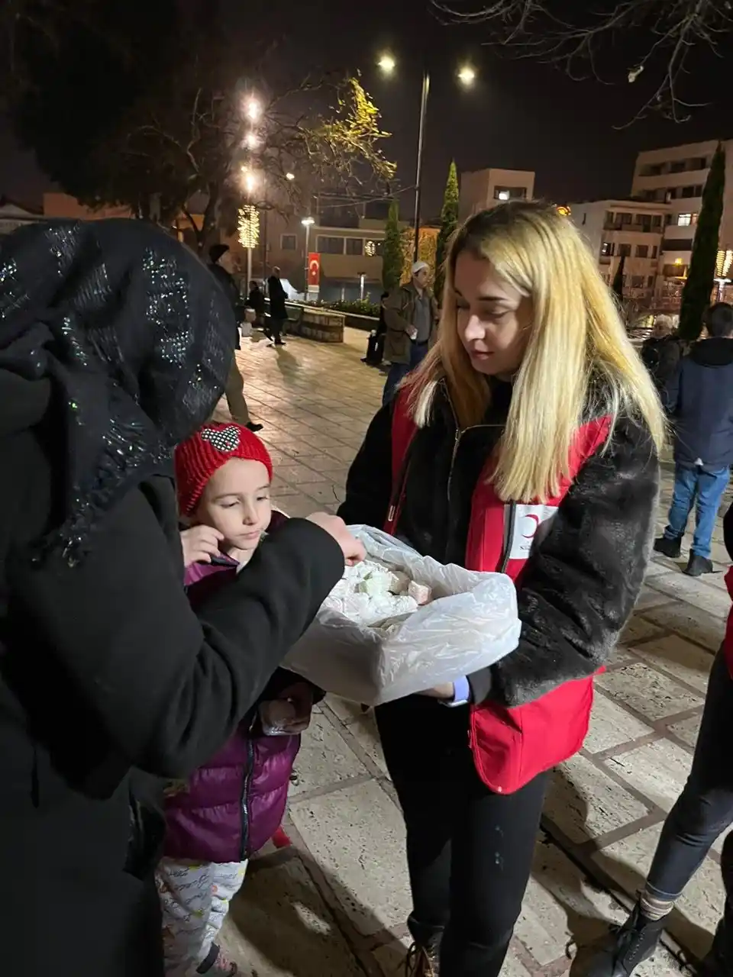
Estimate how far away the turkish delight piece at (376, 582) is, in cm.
155.7
